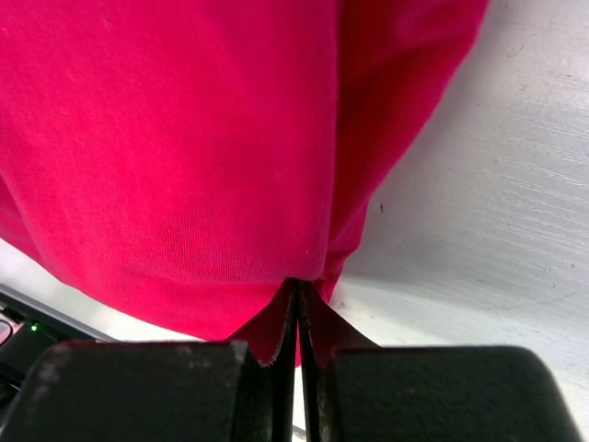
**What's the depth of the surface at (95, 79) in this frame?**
10.4 cm

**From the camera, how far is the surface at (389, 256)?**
12.4 cm

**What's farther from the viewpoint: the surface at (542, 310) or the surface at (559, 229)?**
The surface at (542, 310)

